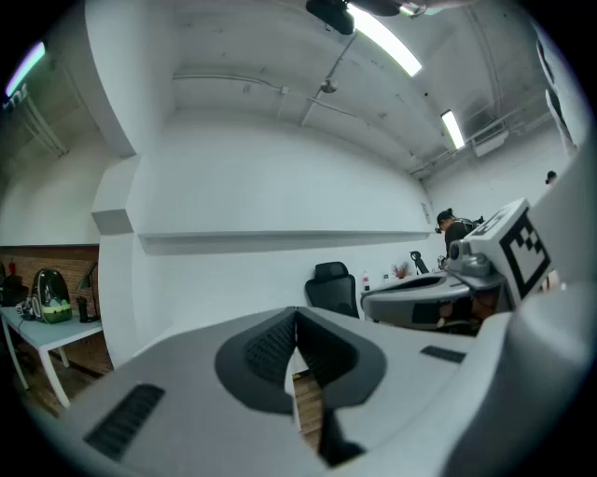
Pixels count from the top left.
Give the depth of the spot at pixel (x=194, y=252) relative to the camera.
Answer: approx. 3.4 feet
Of the spot at pixel (x=216, y=258) and the spot at pixel (x=344, y=115), which has the smaller depth?
Answer: the spot at pixel (x=216, y=258)
What's the range from the camera to the spot at pixel (x=402, y=167)?
Answer: approx. 9.4 feet
